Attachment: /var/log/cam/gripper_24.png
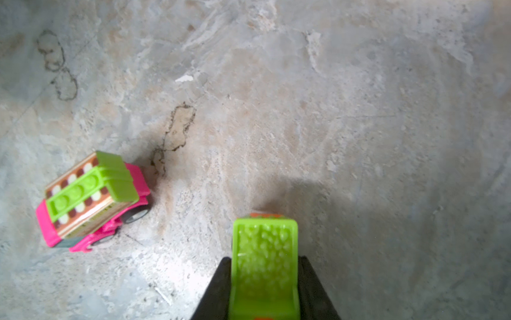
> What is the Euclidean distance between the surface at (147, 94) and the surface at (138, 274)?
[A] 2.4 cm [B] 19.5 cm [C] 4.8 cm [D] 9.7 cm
D
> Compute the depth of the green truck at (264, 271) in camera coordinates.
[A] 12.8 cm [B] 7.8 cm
B
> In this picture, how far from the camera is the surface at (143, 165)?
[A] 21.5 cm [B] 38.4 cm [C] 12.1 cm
C
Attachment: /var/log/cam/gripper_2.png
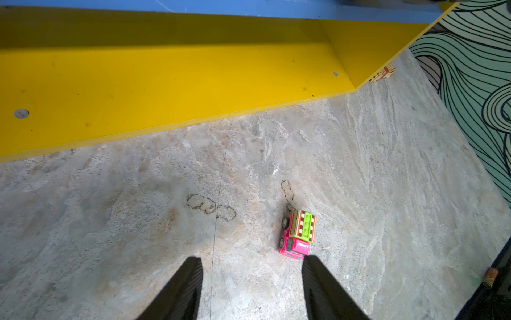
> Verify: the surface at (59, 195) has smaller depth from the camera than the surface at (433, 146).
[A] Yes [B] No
A
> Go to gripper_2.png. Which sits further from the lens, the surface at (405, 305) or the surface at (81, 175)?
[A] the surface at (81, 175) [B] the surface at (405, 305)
B
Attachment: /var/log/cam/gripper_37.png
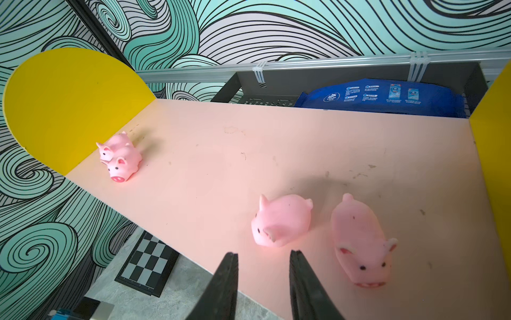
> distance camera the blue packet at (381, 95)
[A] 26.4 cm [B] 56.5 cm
A
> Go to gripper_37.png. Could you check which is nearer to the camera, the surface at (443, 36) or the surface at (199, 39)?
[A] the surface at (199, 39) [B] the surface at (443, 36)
B
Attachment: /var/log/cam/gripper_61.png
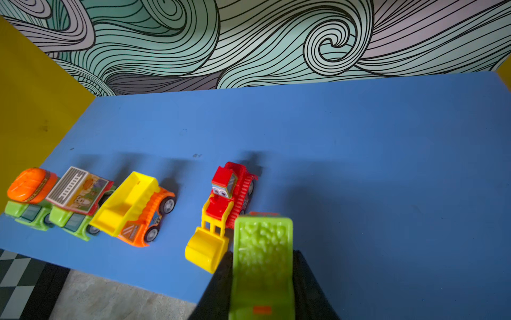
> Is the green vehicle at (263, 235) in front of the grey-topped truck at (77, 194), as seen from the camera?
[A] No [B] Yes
B
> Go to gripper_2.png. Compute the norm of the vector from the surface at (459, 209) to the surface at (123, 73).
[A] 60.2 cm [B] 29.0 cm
A
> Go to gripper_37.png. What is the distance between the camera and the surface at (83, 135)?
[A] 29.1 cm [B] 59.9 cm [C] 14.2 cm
A
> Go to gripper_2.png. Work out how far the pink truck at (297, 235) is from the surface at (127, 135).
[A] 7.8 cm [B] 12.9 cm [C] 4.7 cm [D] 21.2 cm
D
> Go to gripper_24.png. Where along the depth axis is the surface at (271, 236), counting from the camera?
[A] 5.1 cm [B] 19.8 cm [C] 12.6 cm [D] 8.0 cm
D
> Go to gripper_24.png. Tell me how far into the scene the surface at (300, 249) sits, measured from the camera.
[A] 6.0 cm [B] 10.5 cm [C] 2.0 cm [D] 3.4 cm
B
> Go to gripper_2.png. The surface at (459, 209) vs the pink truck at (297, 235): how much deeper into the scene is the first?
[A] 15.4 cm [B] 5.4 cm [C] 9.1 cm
A
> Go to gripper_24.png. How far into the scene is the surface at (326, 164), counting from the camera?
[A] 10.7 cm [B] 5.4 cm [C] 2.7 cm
A
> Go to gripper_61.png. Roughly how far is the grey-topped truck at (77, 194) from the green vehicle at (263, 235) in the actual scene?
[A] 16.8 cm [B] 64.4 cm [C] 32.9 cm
A
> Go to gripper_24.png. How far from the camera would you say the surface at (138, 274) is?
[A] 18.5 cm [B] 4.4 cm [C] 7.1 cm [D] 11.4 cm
D
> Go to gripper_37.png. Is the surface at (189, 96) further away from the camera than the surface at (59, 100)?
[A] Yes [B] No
A
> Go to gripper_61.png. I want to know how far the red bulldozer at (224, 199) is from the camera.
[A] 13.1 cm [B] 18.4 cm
A
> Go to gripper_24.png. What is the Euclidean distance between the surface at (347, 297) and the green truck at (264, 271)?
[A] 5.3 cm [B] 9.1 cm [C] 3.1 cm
A
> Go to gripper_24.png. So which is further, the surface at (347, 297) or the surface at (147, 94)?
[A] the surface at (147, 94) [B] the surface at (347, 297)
A
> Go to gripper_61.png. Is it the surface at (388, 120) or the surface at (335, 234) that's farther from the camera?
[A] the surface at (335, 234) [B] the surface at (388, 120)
B
